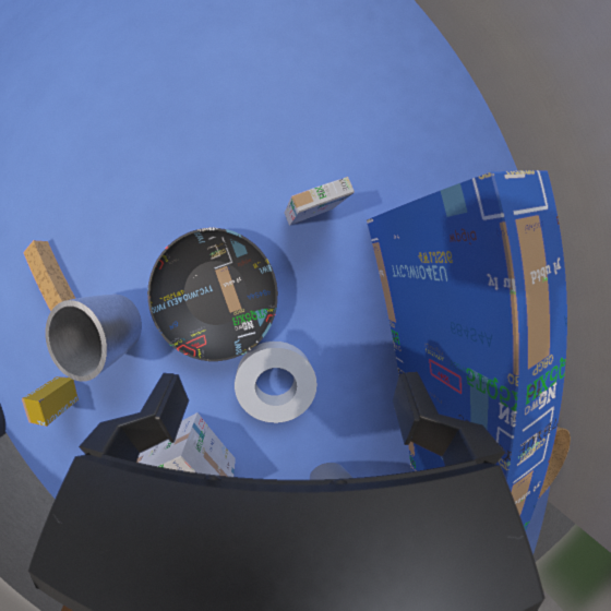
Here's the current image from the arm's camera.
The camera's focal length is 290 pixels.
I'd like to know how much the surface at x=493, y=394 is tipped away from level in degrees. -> Around 90 deg
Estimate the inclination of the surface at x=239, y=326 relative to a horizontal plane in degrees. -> Around 31 deg
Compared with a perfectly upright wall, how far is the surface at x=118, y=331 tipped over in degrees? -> Around 1 deg
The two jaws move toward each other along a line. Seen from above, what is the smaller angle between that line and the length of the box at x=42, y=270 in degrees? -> Around 58 deg
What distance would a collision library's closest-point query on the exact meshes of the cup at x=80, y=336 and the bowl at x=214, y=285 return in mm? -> Around 18 mm
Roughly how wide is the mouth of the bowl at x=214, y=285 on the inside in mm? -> Around 90 mm
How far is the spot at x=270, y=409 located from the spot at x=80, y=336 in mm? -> Around 160 mm
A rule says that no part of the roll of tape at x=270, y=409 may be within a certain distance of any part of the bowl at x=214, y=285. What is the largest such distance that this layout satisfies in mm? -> Around 6 mm
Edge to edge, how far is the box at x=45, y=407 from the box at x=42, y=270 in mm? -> Around 54 mm
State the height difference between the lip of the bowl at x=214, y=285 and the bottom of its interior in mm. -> Around 21 mm
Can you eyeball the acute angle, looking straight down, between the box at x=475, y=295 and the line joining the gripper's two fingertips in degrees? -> Around 76 deg
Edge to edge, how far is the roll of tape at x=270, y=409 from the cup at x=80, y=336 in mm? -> Around 84 mm
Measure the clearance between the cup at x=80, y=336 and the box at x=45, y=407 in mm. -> Around 52 mm
